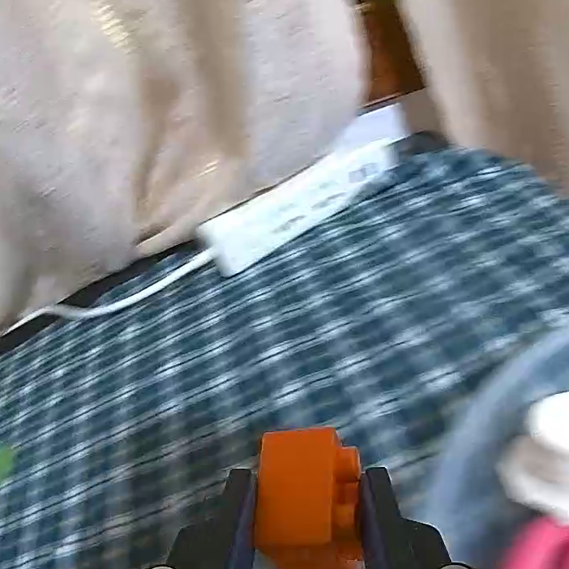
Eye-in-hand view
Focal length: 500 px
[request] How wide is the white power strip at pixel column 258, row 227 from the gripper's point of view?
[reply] 1.8 in
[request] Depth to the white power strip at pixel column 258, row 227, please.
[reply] 15.9 in
